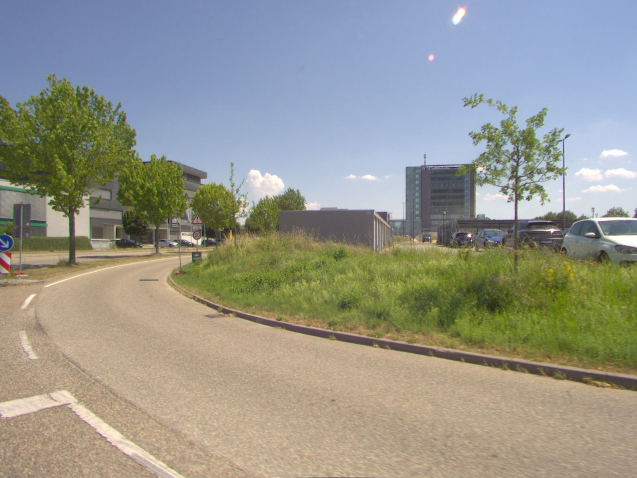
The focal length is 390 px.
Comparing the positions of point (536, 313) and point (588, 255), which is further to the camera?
point (588, 255)

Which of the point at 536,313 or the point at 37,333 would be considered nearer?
the point at 536,313

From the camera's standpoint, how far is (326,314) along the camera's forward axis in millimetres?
7931

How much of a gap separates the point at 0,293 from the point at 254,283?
780 centimetres

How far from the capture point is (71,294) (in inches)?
488

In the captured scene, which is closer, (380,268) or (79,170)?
(380,268)

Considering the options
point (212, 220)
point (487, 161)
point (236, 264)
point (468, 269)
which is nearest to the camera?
point (487, 161)

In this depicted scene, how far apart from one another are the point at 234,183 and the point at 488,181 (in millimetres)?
13247

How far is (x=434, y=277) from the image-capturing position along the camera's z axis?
928 centimetres

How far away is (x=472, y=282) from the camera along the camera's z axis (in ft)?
25.7

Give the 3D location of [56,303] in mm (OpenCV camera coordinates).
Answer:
(-6893, 1648, 10603)

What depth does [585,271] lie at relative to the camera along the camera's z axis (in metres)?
7.52

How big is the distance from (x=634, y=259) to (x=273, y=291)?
8440 mm

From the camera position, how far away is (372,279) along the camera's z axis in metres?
10.0

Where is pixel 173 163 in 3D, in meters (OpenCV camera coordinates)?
(-13.26, -6.65, 36.63)

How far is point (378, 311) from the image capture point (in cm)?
730

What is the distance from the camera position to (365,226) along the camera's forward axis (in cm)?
2174

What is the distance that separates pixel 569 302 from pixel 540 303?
1.43 feet

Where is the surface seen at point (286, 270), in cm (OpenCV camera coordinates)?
(-96, 94, 1198)

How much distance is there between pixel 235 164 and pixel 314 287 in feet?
34.9

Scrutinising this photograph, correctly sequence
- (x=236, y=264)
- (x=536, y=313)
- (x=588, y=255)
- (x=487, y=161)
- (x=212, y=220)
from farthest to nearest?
(x=212, y=220) → (x=236, y=264) → (x=588, y=255) → (x=487, y=161) → (x=536, y=313)

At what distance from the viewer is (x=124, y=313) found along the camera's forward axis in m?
9.43

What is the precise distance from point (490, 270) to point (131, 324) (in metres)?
7.77
